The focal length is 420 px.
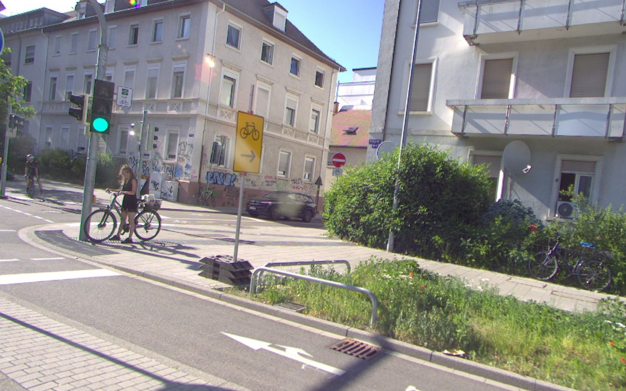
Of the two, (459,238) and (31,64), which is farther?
(31,64)

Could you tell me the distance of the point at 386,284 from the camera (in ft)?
19.9

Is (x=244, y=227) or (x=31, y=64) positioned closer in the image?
(x=244, y=227)

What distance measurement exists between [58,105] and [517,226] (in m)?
35.4

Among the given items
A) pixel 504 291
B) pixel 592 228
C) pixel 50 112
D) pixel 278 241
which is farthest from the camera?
pixel 50 112

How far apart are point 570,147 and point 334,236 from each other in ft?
28.7

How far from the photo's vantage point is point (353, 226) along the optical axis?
1371 centimetres

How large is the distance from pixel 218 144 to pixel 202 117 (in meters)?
2.35

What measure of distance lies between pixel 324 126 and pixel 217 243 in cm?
2422

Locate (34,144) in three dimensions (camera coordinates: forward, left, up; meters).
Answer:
(34.12, 21.47, 3.76)

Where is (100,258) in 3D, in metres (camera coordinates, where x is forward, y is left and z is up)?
(8.01, 3.90, -1.13)

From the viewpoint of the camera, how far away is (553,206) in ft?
46.9

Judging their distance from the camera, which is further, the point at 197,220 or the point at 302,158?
the point at 302,158

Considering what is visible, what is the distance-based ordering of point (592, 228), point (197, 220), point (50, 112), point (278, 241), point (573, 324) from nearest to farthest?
point (573, 324), point (592, 228), point (278, 241), point (197, 220), point (50, 112)

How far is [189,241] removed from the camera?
36.3 feet

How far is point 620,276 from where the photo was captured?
9.10m

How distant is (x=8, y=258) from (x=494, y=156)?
14791mm

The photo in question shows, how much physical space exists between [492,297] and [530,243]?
4486 mm

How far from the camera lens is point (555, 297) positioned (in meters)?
8.26

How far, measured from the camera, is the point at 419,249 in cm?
1188

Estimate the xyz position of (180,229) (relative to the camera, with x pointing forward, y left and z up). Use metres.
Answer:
(13.84, 4.26, -1.08)

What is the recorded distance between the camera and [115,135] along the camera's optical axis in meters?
29.7

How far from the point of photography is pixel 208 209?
2450cm
